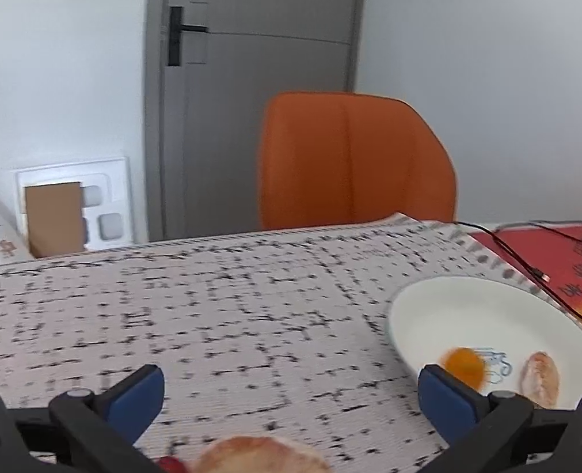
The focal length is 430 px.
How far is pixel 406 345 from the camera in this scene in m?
0.33

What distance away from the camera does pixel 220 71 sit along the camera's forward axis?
1.57m

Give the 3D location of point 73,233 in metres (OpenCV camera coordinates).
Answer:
(-0.857, -0.023, 1.539)

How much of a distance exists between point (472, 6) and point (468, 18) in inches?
1.78

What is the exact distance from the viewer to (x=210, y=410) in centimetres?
28.0

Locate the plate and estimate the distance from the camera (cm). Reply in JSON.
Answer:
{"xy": [488, 310], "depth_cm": 39.6}

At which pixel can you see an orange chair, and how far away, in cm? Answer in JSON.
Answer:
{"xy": [356, 161], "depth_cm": 89.1}

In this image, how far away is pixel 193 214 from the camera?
1.76 m

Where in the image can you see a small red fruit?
(174, 467)

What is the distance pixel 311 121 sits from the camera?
0.81 m

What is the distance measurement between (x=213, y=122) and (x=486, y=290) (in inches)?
56.42

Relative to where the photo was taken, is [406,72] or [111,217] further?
[111,217]

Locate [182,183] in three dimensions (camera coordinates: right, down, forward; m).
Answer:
(-0.438, -0.218, 1.696)

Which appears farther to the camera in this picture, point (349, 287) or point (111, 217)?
point (111, 217)

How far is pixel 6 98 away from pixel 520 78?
1.72m

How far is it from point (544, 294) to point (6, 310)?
0.60 metres

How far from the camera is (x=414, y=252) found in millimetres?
532

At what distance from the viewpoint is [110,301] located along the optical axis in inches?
15.42

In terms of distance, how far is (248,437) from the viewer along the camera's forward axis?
245mm

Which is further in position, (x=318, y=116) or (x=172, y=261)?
(x=318, y=116)

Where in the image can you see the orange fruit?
(465, 363)

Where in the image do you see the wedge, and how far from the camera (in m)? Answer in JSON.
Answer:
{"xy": [541, 378], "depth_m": 0.295}
